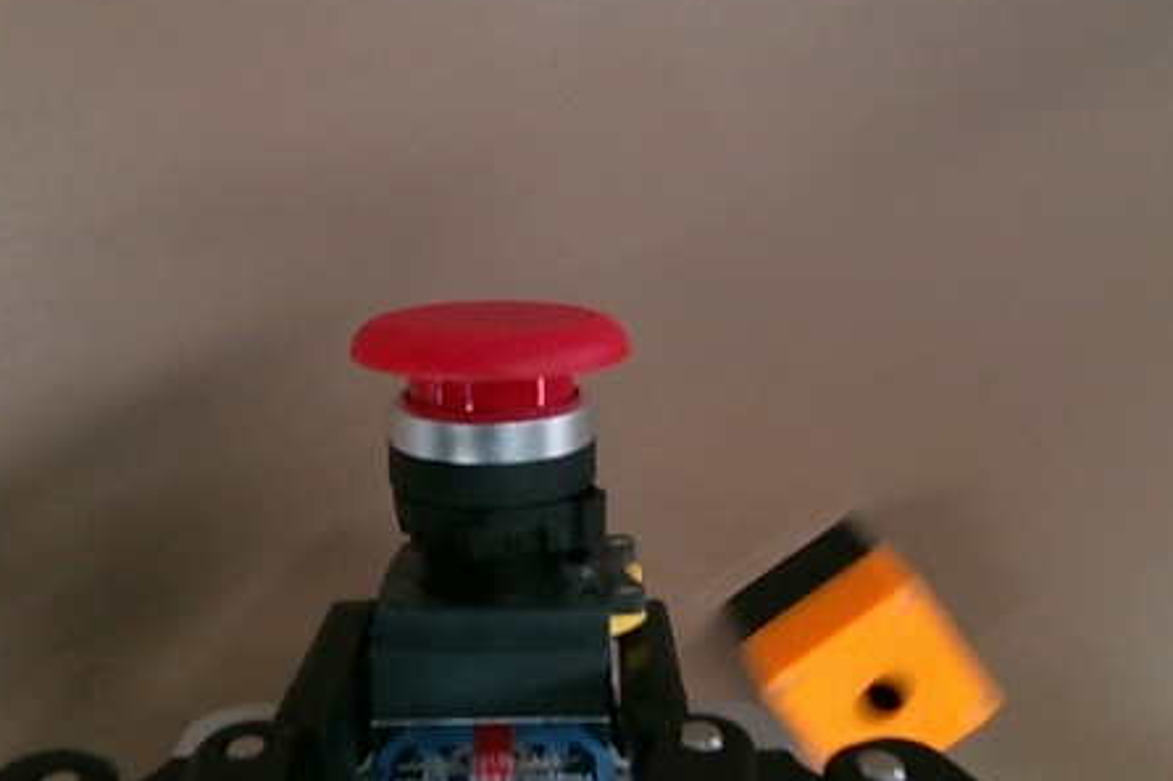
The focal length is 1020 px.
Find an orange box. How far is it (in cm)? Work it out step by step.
Location: (871, 650)
Opposite edges: (777, 717), (939, 604)
Size in the image = √((939 − 777)² + (717 − 604)²) = 198 px
True size ≈ 8.0 cm
Distance from the camera = focal length × true size / size in the image = 1020 × 8.0 / 198 = 41.2 cm
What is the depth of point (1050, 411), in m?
0.47
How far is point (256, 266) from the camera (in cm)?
40.6
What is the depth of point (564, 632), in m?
0.13
